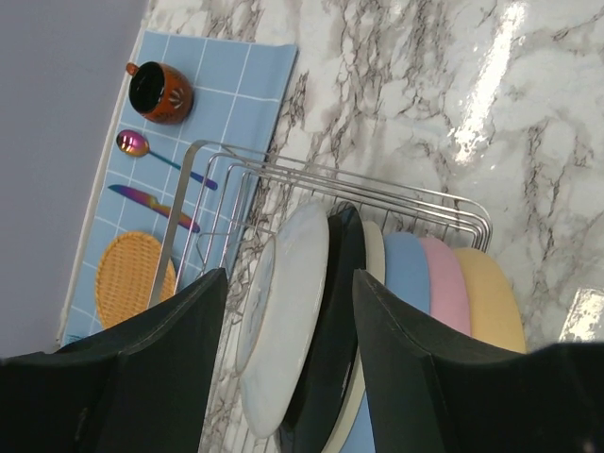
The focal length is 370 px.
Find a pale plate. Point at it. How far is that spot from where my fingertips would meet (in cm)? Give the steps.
Where the fingertips would meet: pixel (288, 277), depth ~ 14.9 cm
Pale plate: pixel (277, 327), depth ~ 26.3 cm
Forward = object depth - fingertip depth = 26.3 - 14.9 = 11.4 cm
Right of the fingertips ~ -1.3 cm
Down from the fingertips ~ 5.0 cm
Total distance = sqrt(forward**2 + right**2 + down**2) = sqrt(11.4**2 + (-1.3)**2 + 5.0**2) = 12.5 cm
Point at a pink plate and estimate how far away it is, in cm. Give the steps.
Pixel: (449, 306)
Edges: (430, 288), (464, 284)
Size in the image = sqrt((464 - 430)**2 + (288 - 284)**2) = 34 px
True size ~ 2.1 cm
Distance from the camera = focal length * true size / size in the image = 370 * 2.1 / 34 = 22.9 cm
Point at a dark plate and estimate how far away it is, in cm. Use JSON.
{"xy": [305, 429], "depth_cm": 24.5}
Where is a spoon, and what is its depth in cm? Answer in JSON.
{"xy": [130, 142], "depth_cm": 57.1}
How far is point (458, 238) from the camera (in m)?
0.372
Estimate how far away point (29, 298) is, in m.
0.633
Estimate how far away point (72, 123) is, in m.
0.586
